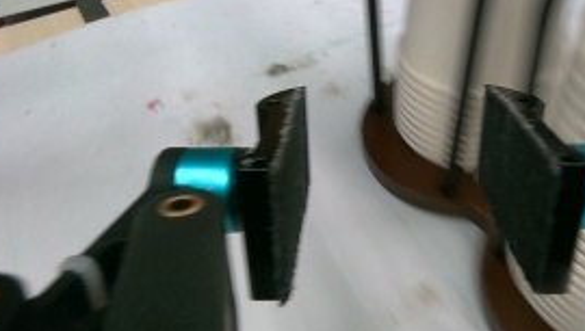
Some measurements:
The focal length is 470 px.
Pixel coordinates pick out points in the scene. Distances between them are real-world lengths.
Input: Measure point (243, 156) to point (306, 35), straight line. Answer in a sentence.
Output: The straight-line distance between point (243, 156) and point (306, 35) is 26.0 centimeters.
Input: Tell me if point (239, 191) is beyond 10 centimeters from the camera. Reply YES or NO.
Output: NO.
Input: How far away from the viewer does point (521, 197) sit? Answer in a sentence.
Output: Seen from the camera, point (521, 197) lies at a depth of 8.8 centimeters.
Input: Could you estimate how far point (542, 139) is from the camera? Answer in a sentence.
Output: By my estimate, point (542, 139) is 8.0 centimeters from the camera.
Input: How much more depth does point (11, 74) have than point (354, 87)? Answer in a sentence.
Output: Relative to the camera, point (11, 74) is deeper than point (354, 87) by 6.1 centimeters.
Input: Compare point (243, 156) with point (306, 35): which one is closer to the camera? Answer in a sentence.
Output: When point (243, 156) and point (306, 35) are compared by distance to the camera, the closer is point (243, 156).
